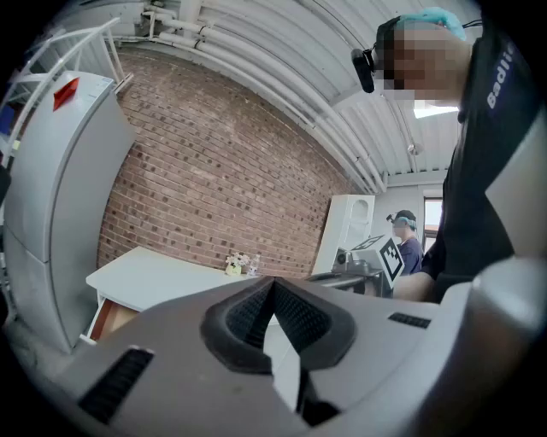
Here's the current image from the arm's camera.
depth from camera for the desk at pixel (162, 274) 0.57 m, roughly.
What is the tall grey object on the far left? A refrigerator
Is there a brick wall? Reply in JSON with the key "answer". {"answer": "yes"}
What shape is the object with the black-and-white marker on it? Cube-like
